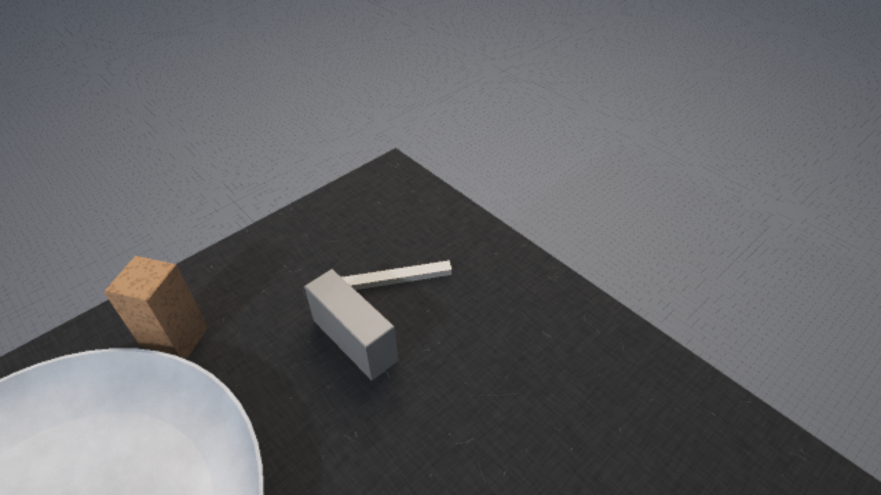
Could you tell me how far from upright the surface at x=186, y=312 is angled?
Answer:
About 0 degrees
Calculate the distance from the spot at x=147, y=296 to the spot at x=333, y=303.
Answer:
About 123 millimetres
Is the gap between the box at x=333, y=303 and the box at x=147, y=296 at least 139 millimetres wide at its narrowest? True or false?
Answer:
False
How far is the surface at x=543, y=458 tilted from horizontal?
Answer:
About 0 degrees
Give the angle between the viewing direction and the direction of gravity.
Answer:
About 44 degrees
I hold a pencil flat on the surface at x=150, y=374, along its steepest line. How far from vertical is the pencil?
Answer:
About 52 degrees
